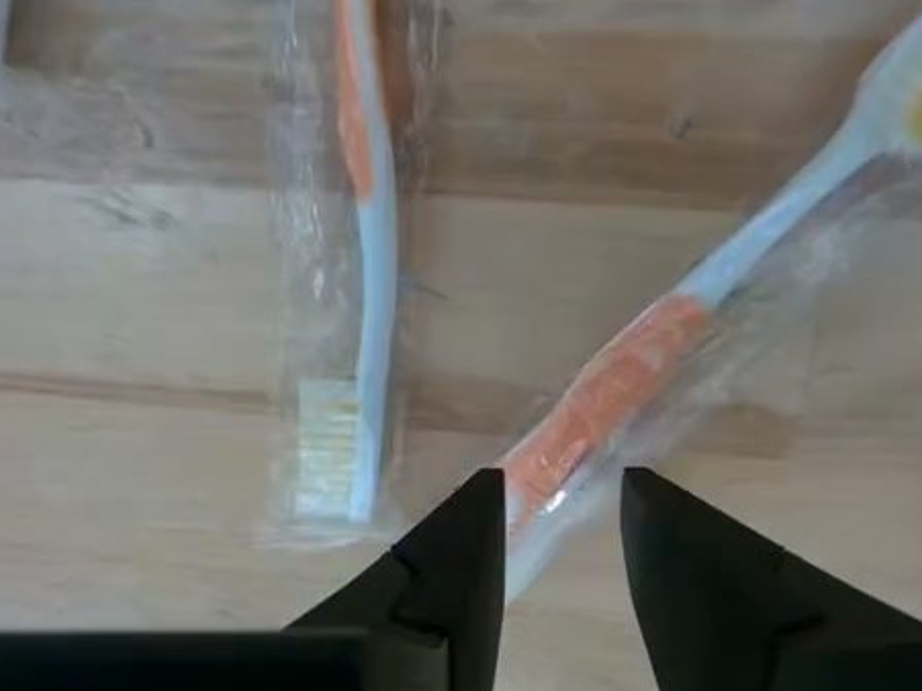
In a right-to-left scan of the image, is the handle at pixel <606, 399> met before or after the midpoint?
Before.
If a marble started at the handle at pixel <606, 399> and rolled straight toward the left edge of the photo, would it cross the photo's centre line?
Yes.
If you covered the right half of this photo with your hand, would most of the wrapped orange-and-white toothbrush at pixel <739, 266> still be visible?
No.
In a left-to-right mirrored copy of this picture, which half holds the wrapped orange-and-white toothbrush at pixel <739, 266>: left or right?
Left.
